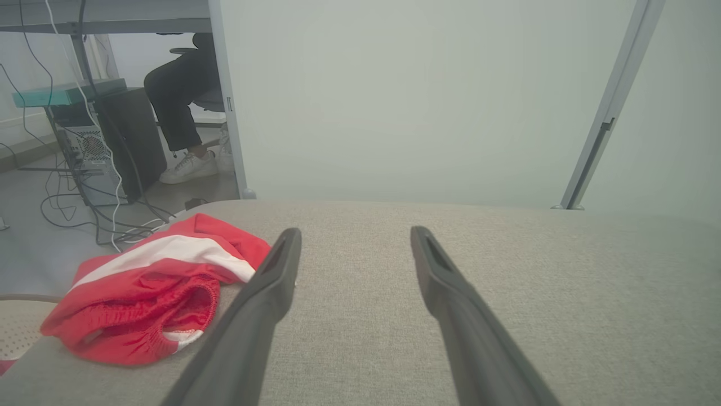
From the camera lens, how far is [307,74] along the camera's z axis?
2.212 feet

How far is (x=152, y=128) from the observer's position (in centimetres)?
140.8

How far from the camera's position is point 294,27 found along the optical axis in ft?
2.052

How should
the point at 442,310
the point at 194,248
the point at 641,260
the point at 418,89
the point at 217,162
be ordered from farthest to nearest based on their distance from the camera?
the point at 217,162 → the point at 418,89 → the point at 641,260 → the point at 194,248 → the point at 442,310

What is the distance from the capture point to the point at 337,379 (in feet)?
0.730

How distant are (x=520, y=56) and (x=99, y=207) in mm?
1634

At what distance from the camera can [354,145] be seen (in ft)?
2.480

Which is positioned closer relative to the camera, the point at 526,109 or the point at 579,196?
the point at 526,109

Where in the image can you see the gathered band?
[192,292]

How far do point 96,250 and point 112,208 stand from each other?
239 mm

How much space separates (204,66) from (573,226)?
1.676 meters

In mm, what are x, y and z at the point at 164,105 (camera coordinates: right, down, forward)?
(-958, -551, 1325)

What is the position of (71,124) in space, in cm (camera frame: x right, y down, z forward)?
(-109.2, -35.3, 98.8)

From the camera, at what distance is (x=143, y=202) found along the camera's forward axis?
125.6 cm

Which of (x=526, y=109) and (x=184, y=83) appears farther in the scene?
(x=184, y=83)

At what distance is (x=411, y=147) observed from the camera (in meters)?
0.755

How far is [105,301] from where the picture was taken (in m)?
0.239

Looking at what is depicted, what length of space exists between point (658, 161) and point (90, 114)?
189.1 cm
